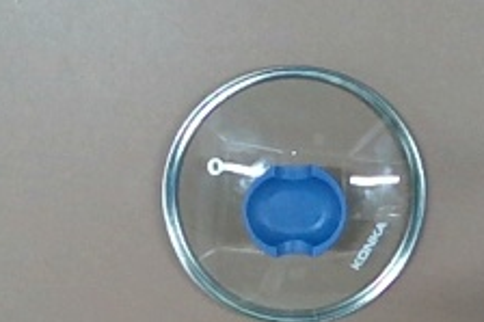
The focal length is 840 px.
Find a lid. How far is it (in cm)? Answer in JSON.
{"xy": [292, 171], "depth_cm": 50.2}
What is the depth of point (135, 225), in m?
0.567
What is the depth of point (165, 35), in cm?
53.7
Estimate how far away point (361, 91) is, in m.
0.539
